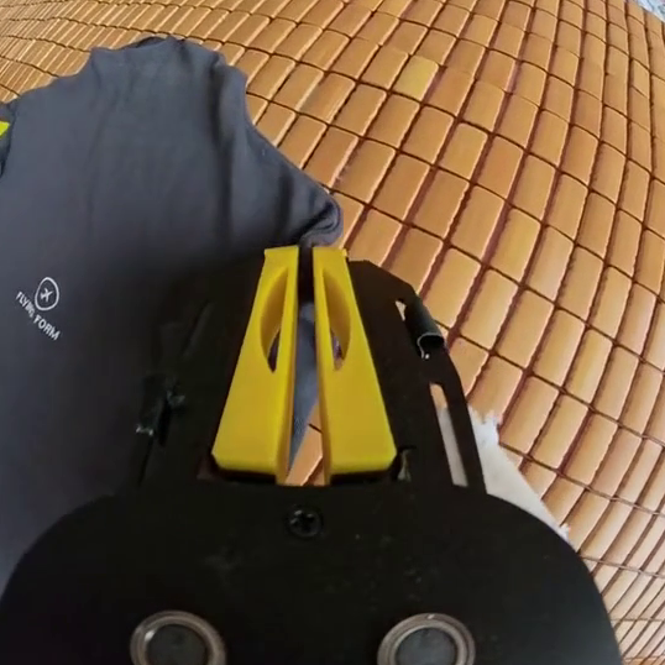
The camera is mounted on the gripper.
> What's the additional depth of point (109, 372) compared with point (270, 391) (centimeters)? Answer in a sentence.
Seen from the camera, point (109, 372) lies further off than point (270, 391) by about 10.7 centimeters.
> What's nearer the camera in this picture, point (366, 278) or point (470, 101)? Answer in a sentence.
Of point (366, 278) and point (470, 101), the shallower in depth is point (366, 278).
> Distance of point (449, 122) from the lens (centimeters)? Answer in a sentence.
The distance from the camera to point (449, 122) comes out to 16.7 centimeters.
> camera to point (611, 188) longer than camera to point (364, 407)?
Yes.
> Measure how far point (366, 278) and point (109, 372) are from each other. In centimeters, please. Answer in a sentence.
Taking depth into account, point (366, 278) and point (109, 372) are 16.8 centimeters apart.
